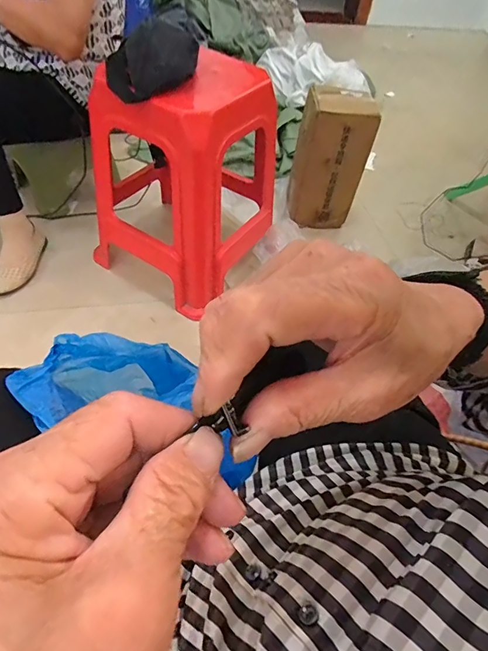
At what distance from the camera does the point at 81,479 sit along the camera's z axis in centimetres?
10.8

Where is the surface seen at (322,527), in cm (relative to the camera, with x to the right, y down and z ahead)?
(5.8, 14.8, 30.0)

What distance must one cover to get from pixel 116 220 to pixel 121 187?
238 mm

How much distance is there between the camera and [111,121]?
2.860 ft

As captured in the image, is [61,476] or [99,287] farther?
[99,287]

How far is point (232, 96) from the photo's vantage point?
0.812 metres

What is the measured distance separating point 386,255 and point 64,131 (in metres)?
1.022

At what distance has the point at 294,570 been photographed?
268 mm

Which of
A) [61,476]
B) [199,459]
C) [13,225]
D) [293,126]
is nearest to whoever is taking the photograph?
[61,476]

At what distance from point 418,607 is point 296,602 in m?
0.079

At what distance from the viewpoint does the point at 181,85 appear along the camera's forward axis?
0.833m

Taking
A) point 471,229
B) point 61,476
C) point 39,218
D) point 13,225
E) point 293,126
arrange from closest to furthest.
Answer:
1. point 61,476
2. point 13,225
3. point 39,218
4. point 471,229
5. point 293,126

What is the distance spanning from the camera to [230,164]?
4.930 ft

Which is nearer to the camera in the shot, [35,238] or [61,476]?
[61,476]

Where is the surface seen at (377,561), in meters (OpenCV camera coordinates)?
(0.081, 0.143, 0.248)

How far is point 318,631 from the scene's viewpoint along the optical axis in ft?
0.752

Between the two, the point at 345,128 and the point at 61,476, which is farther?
the point at 345,128

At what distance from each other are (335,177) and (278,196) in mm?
301

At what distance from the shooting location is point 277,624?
239 millimetres

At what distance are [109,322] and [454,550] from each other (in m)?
0.971

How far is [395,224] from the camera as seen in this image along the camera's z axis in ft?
4.557

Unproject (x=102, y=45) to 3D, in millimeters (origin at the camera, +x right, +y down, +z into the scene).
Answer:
(-360, -712, 1046)

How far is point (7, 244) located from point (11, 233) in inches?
1.17
